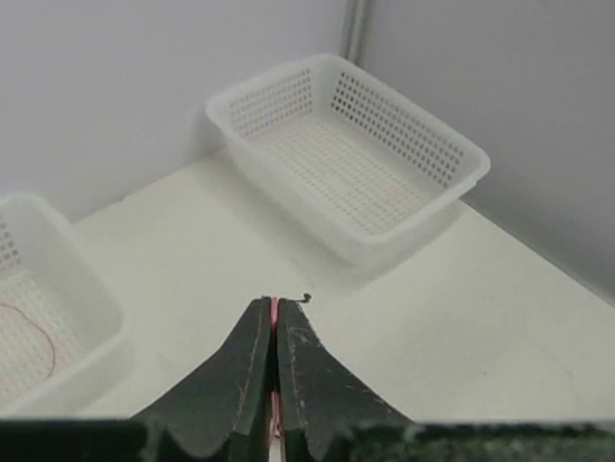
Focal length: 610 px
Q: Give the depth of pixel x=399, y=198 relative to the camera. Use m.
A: Approx. 0.933 meters
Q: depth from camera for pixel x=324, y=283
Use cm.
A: Approx. 81.1 centimeters
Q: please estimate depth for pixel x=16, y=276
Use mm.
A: Approx. 753 millimeters
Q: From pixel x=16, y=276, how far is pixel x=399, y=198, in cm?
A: Approx. 55.1 centimeters
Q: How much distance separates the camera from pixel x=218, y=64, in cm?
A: Approx. 85.2 centimeters
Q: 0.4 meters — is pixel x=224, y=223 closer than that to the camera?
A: No
